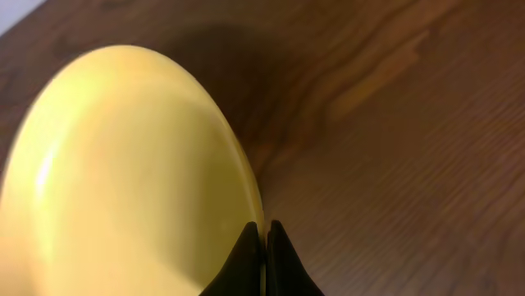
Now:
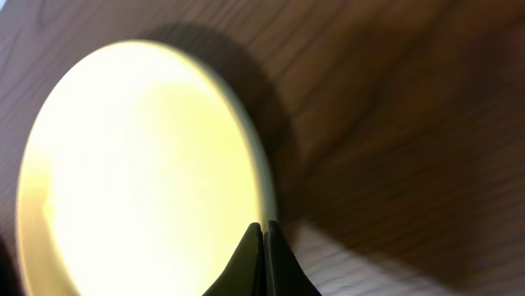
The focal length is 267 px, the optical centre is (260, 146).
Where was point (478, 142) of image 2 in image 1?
[322, 148]
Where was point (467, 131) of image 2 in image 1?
[317, 145]
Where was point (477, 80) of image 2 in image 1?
[316, 126]
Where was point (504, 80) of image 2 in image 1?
[324, 125]
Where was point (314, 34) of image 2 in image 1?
[250, 111]
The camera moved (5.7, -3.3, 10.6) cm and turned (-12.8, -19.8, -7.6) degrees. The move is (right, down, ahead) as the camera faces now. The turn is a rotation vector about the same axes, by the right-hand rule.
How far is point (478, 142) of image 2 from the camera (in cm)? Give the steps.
Match in image 1: (322, 148)
Lens distortion: small
Without the rotation = (322, 148) rotated by (12.8, 19.8, 7.6) degrees = (439, 99)
Parallax in y = 99 - 142 = -43 px
Pixels from centre = 99 - 146 = -47 px
Depth = (focal length · move down - pixels from centre · move ahead) / parallax = (267 · (-3.3) - (-47) · 10.6) / (-43) = (-881.1 - (-498.2)) / (-43) = -382.9 / (-43) = 8.9 cm
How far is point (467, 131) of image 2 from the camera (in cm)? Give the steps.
Match in image 1: (317, 145)
Lens distortion: small
Without the rotation = (317, 145) rotated by (12.8, 19.8, 7.6) degrees = (433, 95)
Parallax in y = 95 - 131 = -36 px
Pixels from centre = 95 - 146 = -51 px
Depth = (focal length · move down - pixels from centre · move ahead) / parallax = (267 · (-3.3) - (-51) · 10.6) / (-36) = (-881.1 - (-540.6)) / (-36) = -340.5 / (-36) = 9.5 cm
